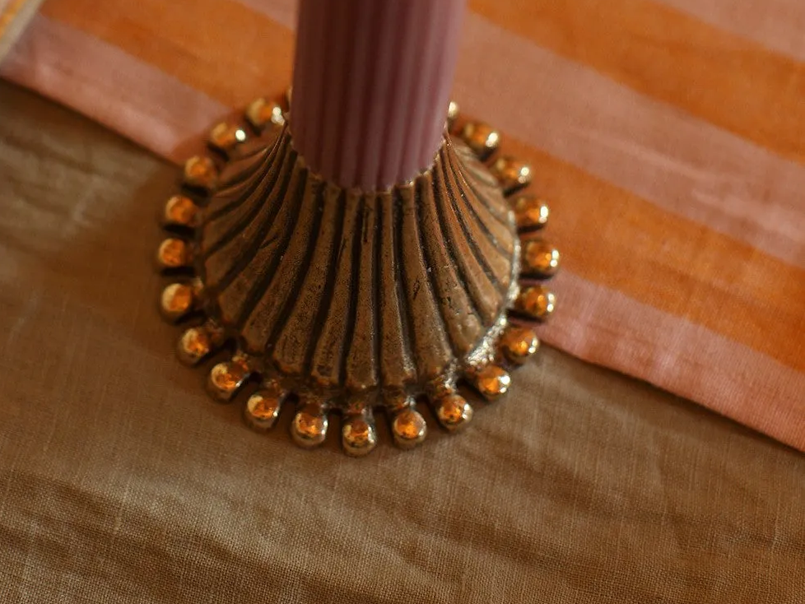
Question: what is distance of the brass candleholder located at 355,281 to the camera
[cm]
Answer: 27.1 cm

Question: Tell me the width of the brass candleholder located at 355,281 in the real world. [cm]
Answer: 5.7 cm

